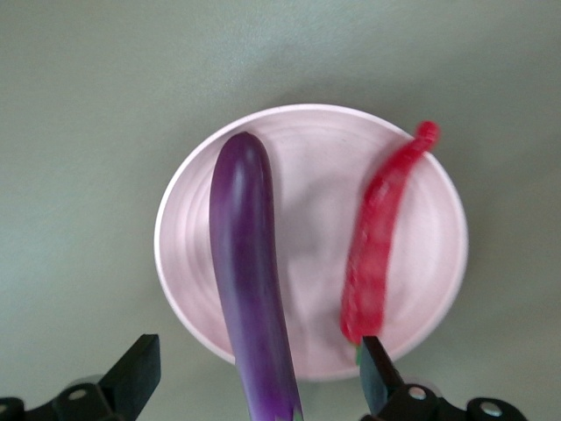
* **estimated depth of point (197, 153):** 194mm
* **point (416, 157) distance to camera:** 185mm
* **distance camera to point (462, 66):** 195mm
* **farther target (point (445, 200), point (535, 296)):** point (535, 296)
* **point (167, 391) depth (from camera):** 296mm
* **point (197, 355) camera range:** 280mm
